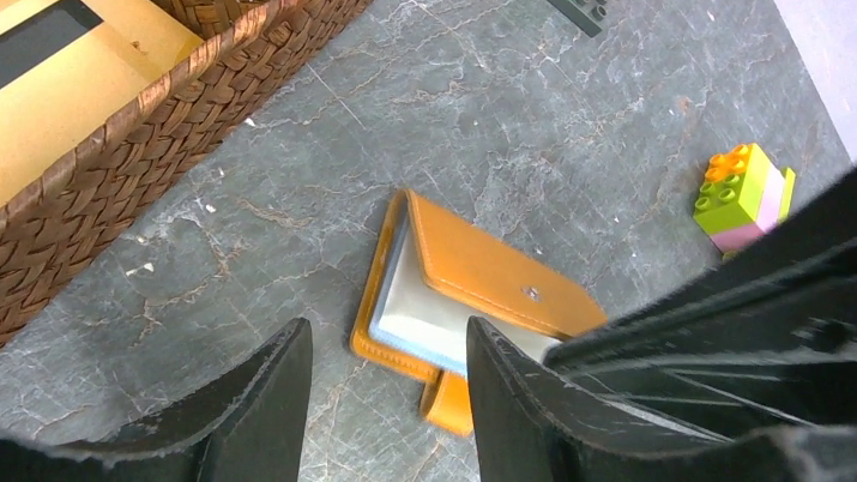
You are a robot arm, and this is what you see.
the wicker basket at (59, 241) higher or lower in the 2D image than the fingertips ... higher
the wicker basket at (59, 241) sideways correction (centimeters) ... left by 8.4
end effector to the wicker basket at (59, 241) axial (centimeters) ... 0.9
